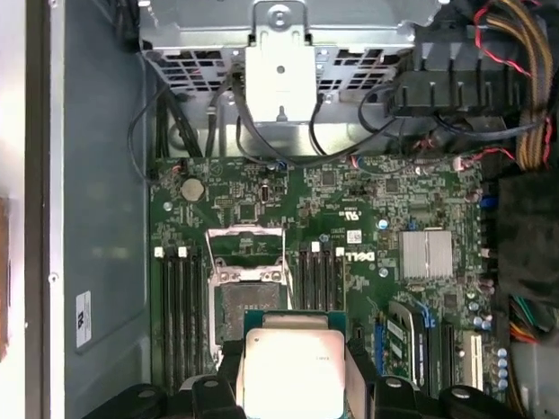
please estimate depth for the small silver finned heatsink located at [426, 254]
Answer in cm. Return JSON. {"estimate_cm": 31.7}
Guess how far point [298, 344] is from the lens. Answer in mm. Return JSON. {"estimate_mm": 149}
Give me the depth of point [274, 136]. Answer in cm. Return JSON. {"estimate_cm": 34.0}
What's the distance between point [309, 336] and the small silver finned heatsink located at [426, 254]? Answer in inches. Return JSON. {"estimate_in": 8.1}
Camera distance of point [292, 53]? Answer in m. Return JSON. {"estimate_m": 0.246}
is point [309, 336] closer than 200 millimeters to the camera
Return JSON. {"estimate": true}
